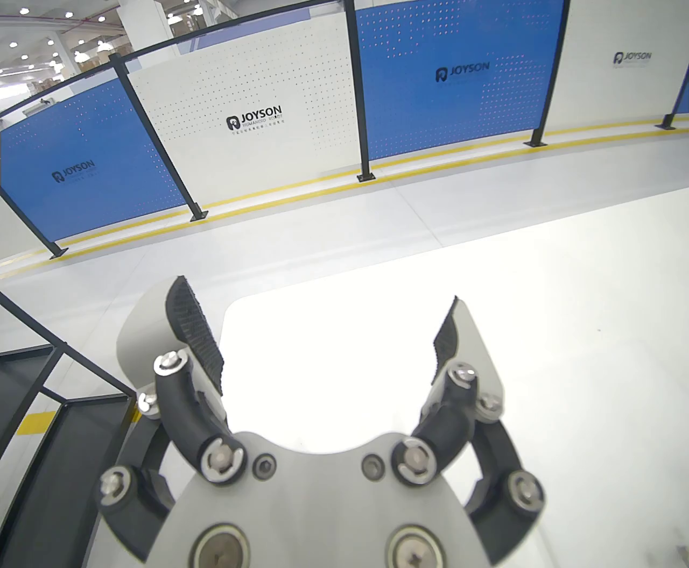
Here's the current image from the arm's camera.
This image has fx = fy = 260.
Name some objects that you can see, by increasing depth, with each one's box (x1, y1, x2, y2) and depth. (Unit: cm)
blue partition panel: [357, 0, 563, 159], 160.4 cm
white partition panel: [130, 12, 359, 204], 165.0 cm
blue partition panel: [0, 79, 185, 241], 168.4 cm

